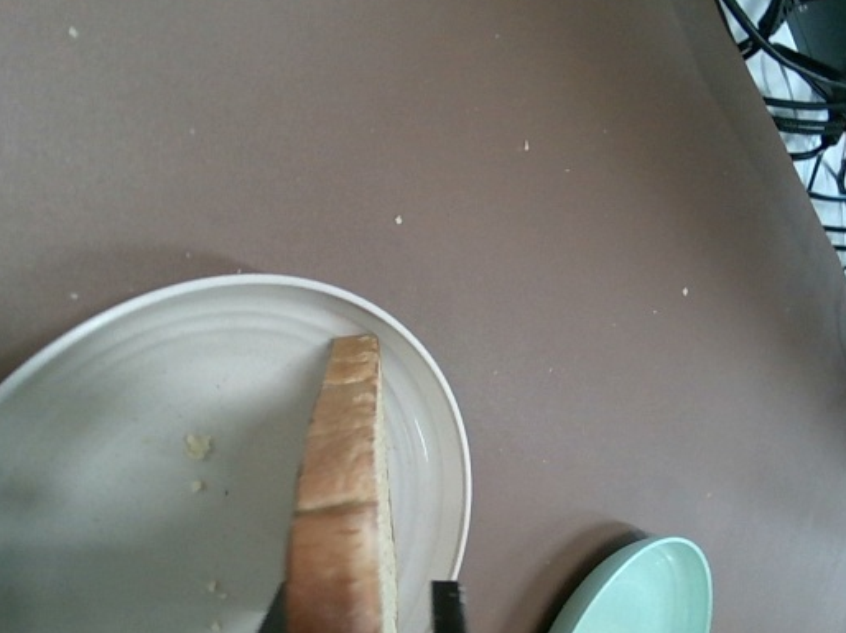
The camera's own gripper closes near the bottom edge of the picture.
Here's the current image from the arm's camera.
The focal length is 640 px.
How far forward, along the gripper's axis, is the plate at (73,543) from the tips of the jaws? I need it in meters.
0.028 m.

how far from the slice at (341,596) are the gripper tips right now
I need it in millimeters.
53 mm.

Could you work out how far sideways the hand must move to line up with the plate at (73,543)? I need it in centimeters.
Left by 9.2 cm.

